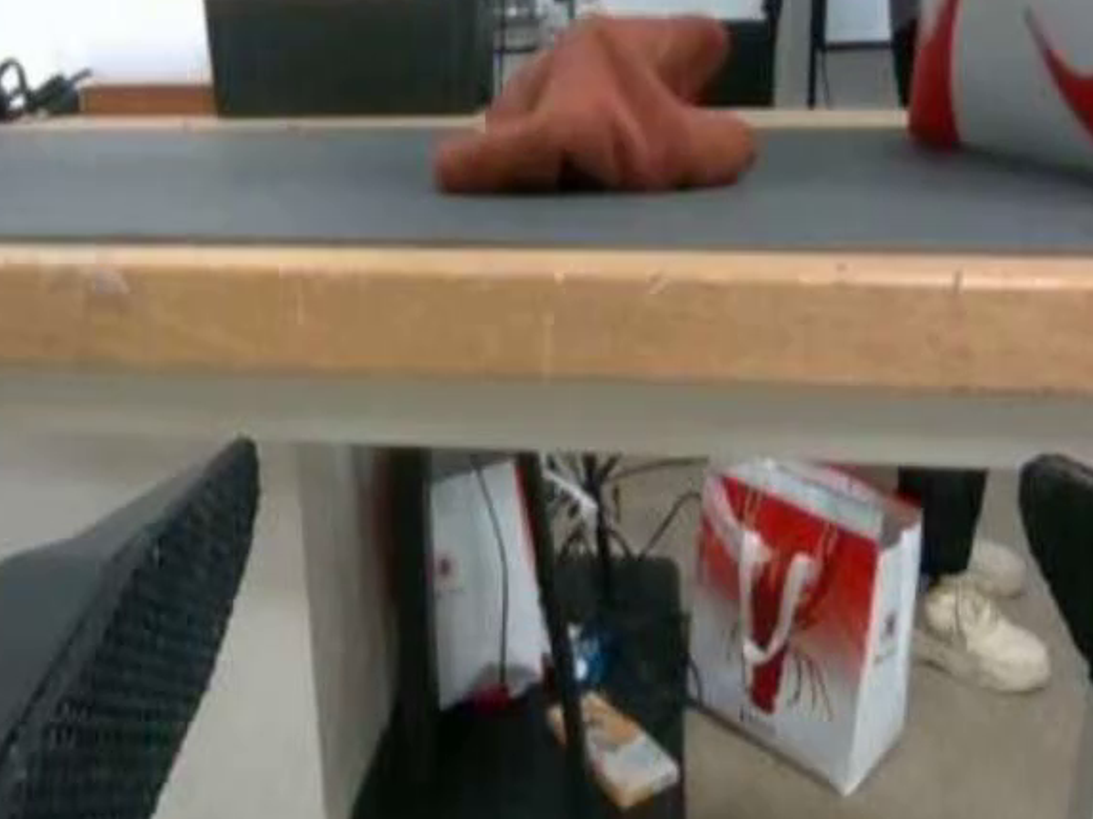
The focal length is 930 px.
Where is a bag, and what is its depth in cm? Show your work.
Pixel: (805, 567)
Edges: (691, 616), (908, 636)
Span in pixels = √((908 - 691)² + (636 - 616)²) = 218 px
Physical span ≈ 32.0 cm
Distance = focal length · physical span / span in pixels = 930 · 32.0 / 218 = 136.5 cm
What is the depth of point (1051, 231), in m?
0.269
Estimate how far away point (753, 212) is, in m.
0.295
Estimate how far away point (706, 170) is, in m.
0.344
